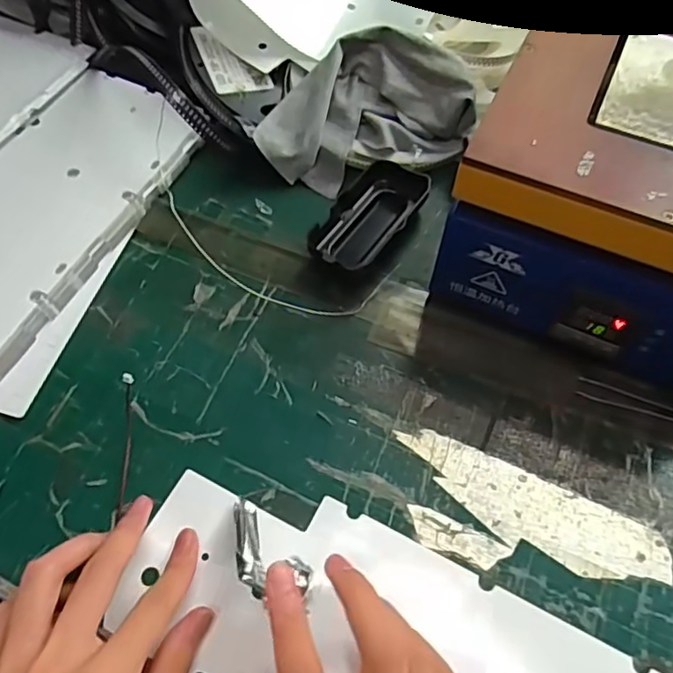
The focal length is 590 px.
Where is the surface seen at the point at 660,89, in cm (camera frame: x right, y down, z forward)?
(18.8, -14.4, 34.3)

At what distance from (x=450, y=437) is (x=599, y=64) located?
0.24 m

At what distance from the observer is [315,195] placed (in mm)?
479

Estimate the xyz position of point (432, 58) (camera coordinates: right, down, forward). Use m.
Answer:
(0.076, -0.219, 0.464)

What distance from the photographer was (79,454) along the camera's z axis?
1.186 ft

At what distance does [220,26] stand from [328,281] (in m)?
0.25

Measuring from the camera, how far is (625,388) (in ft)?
1.28

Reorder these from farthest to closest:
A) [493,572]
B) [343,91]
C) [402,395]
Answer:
[343,91]
[402,395]
[493,572]

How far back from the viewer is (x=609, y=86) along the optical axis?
0.34 metres

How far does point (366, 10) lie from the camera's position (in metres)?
0.51

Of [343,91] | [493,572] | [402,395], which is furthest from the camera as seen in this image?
[343,91]

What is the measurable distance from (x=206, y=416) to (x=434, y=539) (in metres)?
0.16

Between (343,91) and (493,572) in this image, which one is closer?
(493,572)

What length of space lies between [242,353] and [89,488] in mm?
125

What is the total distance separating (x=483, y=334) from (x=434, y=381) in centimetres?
5.4

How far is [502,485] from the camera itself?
0.36 metres

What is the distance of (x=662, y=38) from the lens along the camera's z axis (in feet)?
1.21

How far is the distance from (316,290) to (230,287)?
0.06m

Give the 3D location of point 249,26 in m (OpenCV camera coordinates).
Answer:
(-0.072, -0.259, 0.493)

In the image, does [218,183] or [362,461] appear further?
[218,183]

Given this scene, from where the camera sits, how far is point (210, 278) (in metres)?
0.43

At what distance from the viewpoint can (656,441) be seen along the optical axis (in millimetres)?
372

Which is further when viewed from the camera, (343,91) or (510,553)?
(343,91)
